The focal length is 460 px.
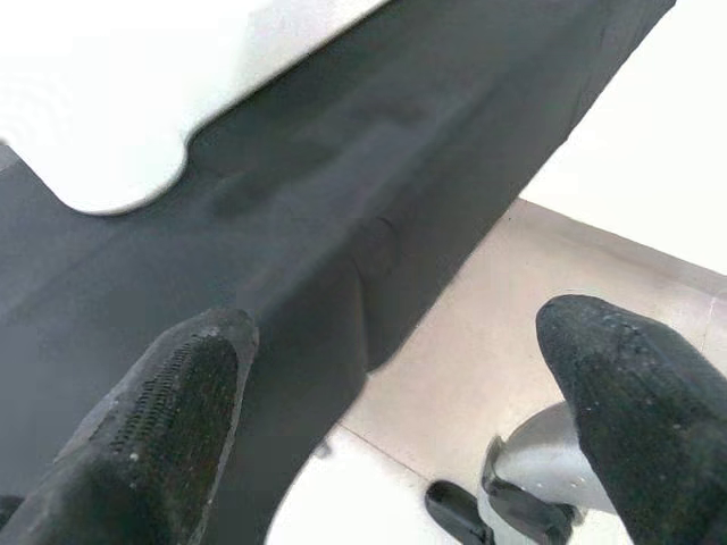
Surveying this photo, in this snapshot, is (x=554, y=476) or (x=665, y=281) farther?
(x=665, y=281)

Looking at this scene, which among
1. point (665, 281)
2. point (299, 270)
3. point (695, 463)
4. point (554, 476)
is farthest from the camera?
point (665, 281)

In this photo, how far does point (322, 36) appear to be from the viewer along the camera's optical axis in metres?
0.252

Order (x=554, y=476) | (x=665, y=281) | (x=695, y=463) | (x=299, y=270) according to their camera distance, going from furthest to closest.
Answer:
(x=665, y=281) > (x=554, y=476) > (x=299, y=270) > (x=695, y=463)

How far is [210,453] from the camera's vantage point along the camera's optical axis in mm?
75

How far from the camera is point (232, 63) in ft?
0.743

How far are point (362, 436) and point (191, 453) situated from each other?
84.8cm

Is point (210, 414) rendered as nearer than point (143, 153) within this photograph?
Yes

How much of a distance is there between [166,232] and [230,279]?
0.127 feet

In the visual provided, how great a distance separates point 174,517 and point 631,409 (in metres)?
0.068

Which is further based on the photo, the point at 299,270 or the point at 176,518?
the point at 299,270

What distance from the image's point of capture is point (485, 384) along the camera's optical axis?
898 millimetres

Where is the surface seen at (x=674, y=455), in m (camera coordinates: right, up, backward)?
(0.041, -0.025, -0.062)

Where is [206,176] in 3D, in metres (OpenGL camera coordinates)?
(-0.068, 0.040, -0.196)

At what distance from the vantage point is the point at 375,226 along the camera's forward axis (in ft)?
0.575

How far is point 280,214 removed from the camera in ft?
0.586

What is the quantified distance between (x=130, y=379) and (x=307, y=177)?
13.0cm

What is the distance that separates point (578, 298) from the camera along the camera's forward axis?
0.095 m

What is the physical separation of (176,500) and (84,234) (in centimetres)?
15.3

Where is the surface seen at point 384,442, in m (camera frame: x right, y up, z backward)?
(0.033, -0.318, -0.863)

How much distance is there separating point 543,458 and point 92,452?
430 millimetres

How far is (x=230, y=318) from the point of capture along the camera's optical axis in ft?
0.296

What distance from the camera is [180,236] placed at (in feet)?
0.571
